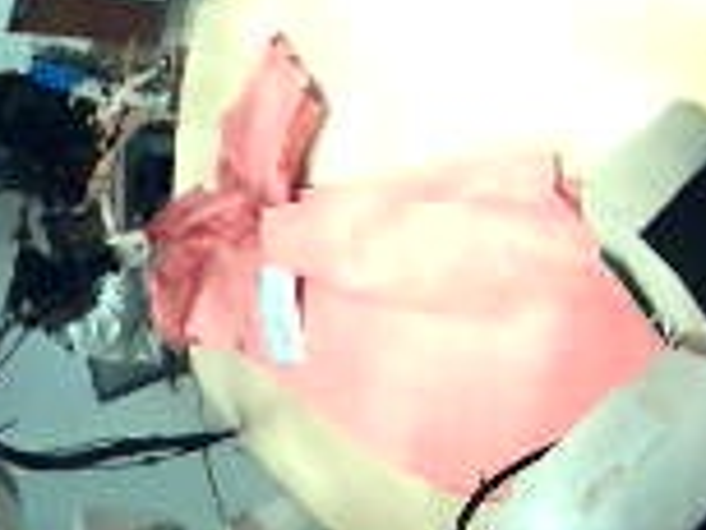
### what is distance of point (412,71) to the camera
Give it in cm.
20.7 cm.

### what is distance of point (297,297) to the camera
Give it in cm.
33.6 cm.

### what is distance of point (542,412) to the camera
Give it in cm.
17.3 cm.

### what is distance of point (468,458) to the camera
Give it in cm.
21.7 cm.

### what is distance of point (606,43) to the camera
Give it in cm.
11.2 cm.

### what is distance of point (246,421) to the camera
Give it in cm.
60.2 cm.

